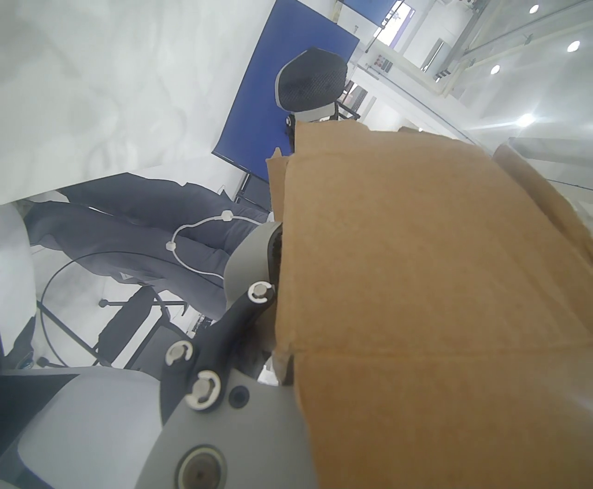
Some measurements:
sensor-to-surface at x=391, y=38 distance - 4.7 meters.
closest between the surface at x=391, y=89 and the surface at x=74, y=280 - The surface at x=74, y=280.
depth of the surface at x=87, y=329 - 1.5 meters.
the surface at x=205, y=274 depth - 0.8 meters.
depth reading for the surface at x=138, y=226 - 0.7 meters.
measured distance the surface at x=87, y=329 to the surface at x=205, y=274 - 1.5 meters.
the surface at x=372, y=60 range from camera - 4.5 meters.
